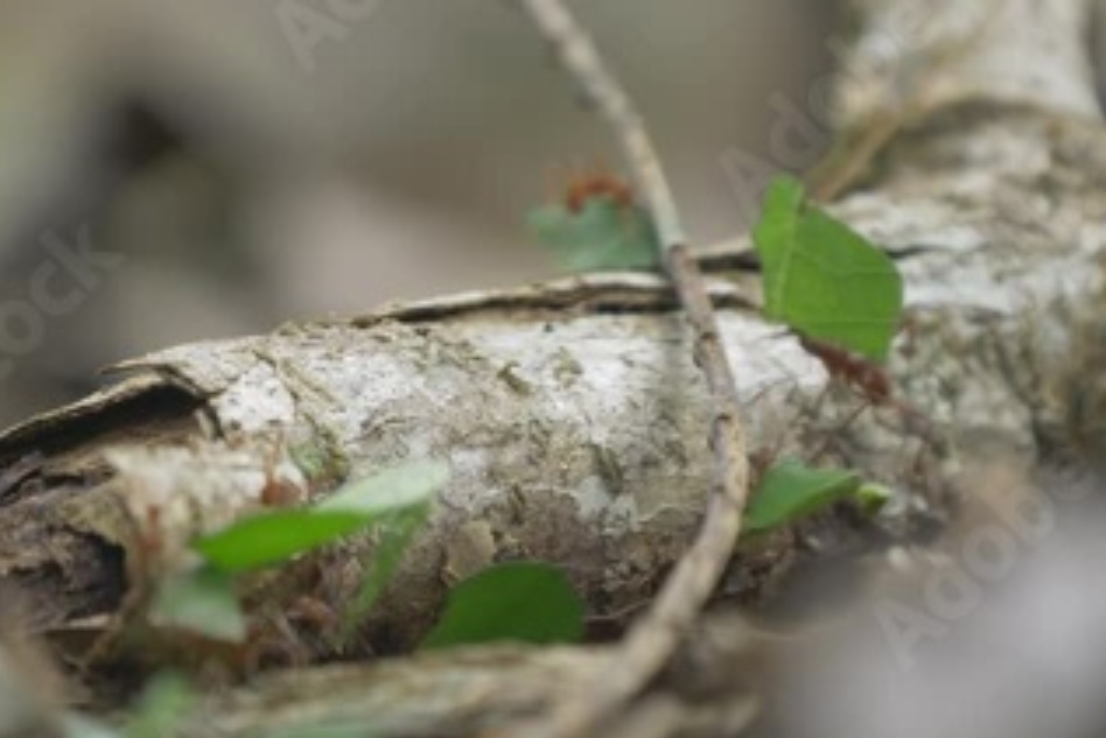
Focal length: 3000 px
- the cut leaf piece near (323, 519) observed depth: 20.5cm.
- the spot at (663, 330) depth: 27.6cm.
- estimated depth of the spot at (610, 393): 26.3cm.
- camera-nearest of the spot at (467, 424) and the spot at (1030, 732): The spot at (1030, 732).
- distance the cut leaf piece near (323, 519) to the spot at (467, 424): 5.0cm.
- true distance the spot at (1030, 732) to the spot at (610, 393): 12.0cm.
